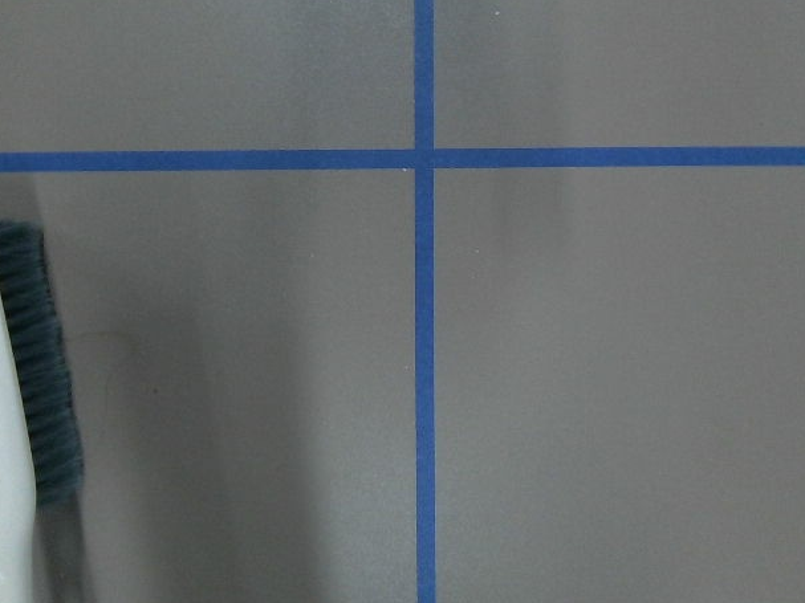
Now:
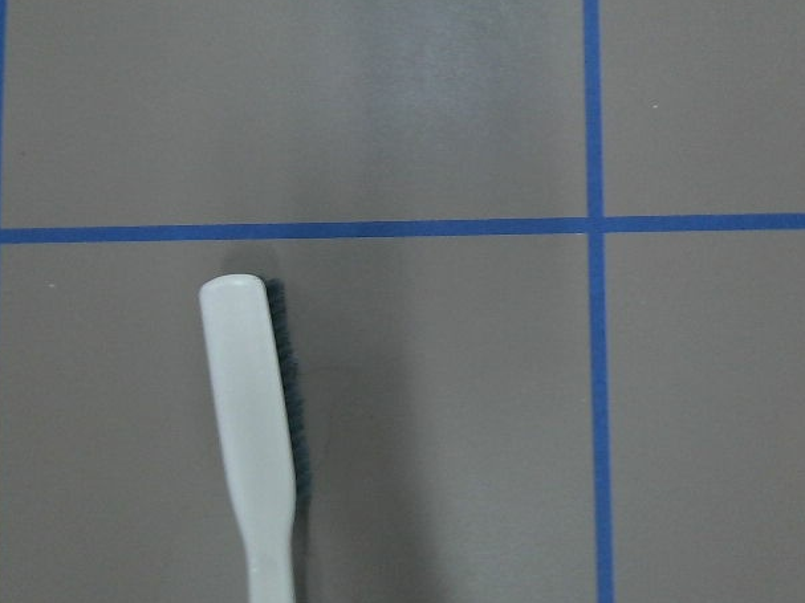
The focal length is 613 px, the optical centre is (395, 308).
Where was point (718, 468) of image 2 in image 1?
[559, 444]
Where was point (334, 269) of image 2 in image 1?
[109, 210]
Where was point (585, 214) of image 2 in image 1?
[412, 145]
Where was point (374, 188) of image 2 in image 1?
[157, 110]
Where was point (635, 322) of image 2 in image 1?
[469, 276]
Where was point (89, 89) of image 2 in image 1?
out of view
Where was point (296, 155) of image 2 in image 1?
[59, 66]
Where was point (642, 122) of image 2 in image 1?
[480, 37]
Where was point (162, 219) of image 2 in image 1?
out of view
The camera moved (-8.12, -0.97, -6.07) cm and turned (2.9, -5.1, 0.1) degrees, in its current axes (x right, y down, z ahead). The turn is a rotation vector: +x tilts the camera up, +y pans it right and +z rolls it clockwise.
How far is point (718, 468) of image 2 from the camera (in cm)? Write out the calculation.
Match in image 1: (559, 444)
Lens distortion: small
With the camera's turn undone = (559, 444) rotated by (-2.9, 5.1, -0.1) degrees = (622, 481)
Parallax in x = 622 - 718 = -96 px
Pixels from centre = 622 - 395 = 227 px
Depth = (focal length · move right - pixels from centre · move ahead) / parallax = (613 · (-8.12) - 227 · (-6.07)) / (-96) = (-4977.56 - (-1377.89)) / (-96) = -3599.67 / (-96) = 37.5 cm
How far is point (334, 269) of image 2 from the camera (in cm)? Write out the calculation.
Match in image 1: (109, 210)
Lens distortion: small
With the camera's turn undone = (109, 210) rotated by (-2.9, 5.1, -0.1) degrees = (174, 245)
Parallax in x = 174 - 334 = -160 px
Pixels from centre = 174 - 395 = -221 px
Depth = (focal length · move right - pixels from centre · move ahead) / parallax = (613 · (-8.12) - (-221) · (-6.07)) / (-160) = (-4977.56 - 1341.47) / (-160) = -6319.03 / (-160) = 39.5 cm
